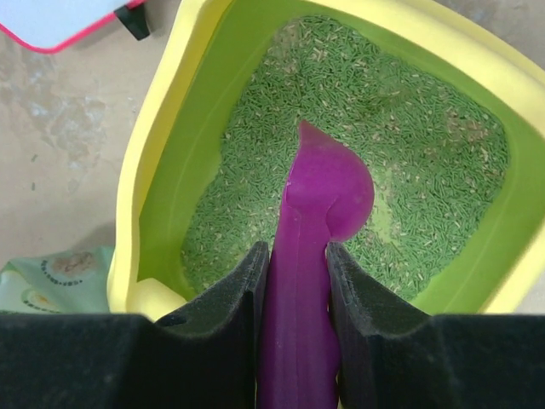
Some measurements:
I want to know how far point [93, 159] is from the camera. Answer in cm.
42 cm
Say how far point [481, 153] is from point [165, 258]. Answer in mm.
313 mm
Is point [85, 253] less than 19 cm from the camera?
no
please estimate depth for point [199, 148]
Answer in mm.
345 mm
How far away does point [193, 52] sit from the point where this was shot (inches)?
9 in
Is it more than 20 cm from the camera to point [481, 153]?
yes
